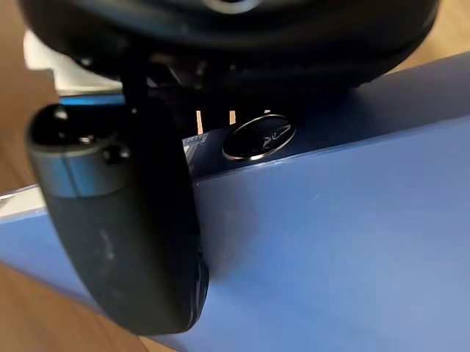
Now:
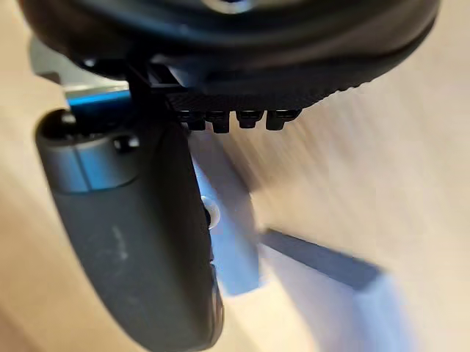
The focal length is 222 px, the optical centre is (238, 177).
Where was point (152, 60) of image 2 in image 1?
on the gripper
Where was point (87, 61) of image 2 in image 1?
on the gripper
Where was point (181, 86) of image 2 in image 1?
on the gripper
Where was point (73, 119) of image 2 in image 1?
on the gripper
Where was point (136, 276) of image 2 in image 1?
on the gripper
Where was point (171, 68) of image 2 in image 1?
on the gripper
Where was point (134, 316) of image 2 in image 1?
on the gripper
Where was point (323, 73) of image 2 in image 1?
on the gripper
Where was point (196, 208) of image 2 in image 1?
on the gripper
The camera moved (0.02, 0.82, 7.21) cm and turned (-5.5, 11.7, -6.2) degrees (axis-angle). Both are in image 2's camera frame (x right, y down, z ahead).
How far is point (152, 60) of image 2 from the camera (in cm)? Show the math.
Match in image 1: it moves with the camera, so can't triangulate
Depth by eye ~ 4.6 cm
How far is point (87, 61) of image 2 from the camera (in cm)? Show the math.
Match in image 1: it moves with the camera, so can't triangulate
Depth by eye ~ 4.6 cm
